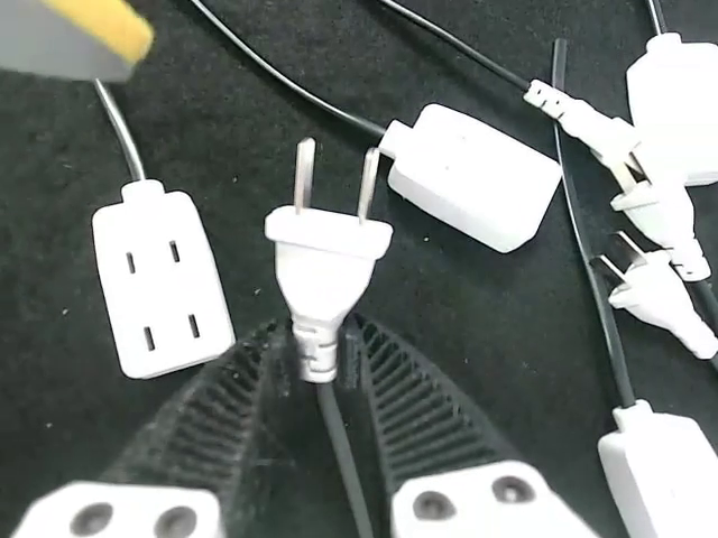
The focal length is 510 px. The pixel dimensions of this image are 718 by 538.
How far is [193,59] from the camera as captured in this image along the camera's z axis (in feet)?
0.565

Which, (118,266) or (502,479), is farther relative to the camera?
(118,266)

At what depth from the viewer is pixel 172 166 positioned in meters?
0.166

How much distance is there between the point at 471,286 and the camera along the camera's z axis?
174 millimetres

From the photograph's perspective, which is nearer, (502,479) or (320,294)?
(502,479)

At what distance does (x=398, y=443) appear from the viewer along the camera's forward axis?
87 millimetres

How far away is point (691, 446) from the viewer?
6.29 inches

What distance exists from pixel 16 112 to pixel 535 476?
178 mm

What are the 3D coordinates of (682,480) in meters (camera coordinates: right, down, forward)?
(0.101, 0.067, 0.156)

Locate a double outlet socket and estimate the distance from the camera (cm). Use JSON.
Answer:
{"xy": [163, 297], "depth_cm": 14.1}

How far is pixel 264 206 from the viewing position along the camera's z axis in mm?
169

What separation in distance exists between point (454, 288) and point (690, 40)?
0.141 m

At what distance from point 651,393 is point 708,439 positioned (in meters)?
0.027

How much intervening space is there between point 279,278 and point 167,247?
0.045m

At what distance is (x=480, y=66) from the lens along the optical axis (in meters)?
0.187

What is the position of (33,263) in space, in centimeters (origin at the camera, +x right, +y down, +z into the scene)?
(-9.8, 0.1, 15.6)

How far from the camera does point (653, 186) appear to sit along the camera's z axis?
17.2cm
